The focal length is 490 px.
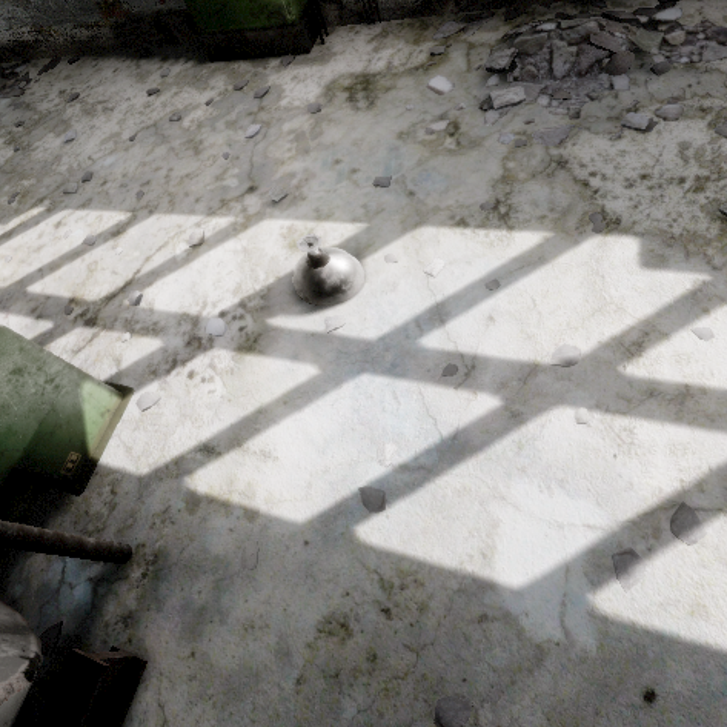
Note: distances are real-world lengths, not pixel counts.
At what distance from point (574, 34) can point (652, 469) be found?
12.3 feet

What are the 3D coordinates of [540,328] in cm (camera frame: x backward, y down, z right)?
(-332, -25, 119)

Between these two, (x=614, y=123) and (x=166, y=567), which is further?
(x=614, y=123)

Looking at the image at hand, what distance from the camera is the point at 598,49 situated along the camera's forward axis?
4112 mm

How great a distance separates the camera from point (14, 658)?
242 cm

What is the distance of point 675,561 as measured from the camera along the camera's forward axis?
261cm

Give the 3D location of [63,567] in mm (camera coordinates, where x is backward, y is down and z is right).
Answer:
(-3454, 1380, -2051)

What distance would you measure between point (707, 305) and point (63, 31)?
8713 mm

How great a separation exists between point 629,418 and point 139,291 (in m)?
4.06

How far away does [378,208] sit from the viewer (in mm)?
4161

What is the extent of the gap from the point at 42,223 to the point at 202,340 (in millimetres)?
2954

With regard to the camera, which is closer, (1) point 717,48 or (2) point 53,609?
(2) point 53,609

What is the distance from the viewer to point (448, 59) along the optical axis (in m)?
4.81

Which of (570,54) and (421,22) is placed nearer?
(570,54)

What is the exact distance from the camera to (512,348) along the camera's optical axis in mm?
3311

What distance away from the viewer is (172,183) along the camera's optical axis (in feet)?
16.6

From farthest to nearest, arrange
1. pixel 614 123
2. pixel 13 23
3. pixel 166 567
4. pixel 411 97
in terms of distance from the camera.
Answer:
pixel 13 23 > pixel 411 97 > pixel 614 123 > pixel 166 567

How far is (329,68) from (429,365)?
389cm

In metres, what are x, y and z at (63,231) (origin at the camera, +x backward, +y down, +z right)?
(-5.17, -1.44, -3.24)

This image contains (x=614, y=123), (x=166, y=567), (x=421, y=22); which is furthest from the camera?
(x=421, y=22)

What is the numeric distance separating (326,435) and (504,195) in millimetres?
2354

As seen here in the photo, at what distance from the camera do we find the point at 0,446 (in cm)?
311

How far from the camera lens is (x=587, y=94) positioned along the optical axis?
162 inches
